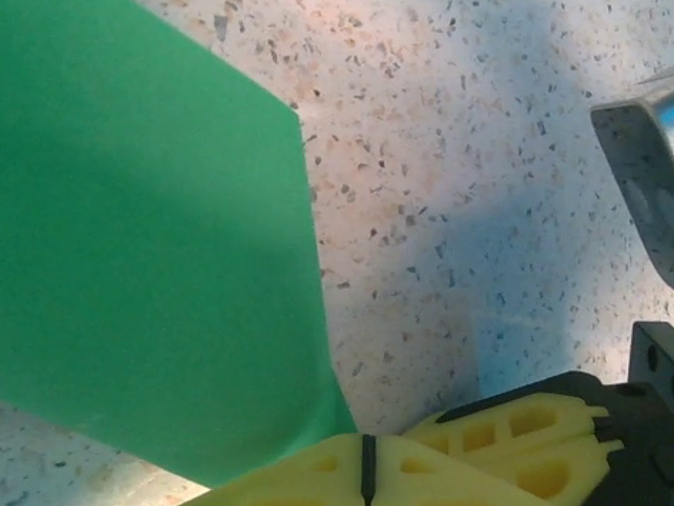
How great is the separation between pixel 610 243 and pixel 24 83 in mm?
179

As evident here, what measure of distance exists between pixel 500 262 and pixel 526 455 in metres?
0.062

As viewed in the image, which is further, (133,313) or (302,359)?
(302,359)

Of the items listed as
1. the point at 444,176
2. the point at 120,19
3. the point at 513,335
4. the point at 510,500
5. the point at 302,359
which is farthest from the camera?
the point at 513,335

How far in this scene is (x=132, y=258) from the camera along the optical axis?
0.299 feet

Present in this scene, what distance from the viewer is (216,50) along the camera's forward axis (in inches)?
4.01

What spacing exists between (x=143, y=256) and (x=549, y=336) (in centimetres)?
12.9

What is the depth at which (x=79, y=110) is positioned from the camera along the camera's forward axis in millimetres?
84

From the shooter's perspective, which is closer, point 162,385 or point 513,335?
point 162,385

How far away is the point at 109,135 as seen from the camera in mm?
87

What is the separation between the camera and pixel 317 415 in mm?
117

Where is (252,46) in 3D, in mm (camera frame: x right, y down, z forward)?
(-16, -39, 106)

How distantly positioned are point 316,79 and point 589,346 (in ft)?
0.440

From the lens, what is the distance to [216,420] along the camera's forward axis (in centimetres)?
10.4

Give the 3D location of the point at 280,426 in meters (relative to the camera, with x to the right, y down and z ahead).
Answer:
(-0.011, 0.035, 0.112)

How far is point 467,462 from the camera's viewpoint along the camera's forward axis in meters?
0.113

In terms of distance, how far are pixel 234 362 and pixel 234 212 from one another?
28 mm

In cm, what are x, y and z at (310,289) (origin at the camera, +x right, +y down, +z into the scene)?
(-0.5, 0.8, 11.5)

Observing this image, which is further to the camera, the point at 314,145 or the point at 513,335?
the point at 513,335

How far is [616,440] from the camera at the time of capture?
0.097 m

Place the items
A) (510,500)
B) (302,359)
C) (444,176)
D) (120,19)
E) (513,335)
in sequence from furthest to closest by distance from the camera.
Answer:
(513,335) → (444,176) → (302,359) → (120,19) → (510,500)

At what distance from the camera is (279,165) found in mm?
108

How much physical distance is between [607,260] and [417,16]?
11.3cm
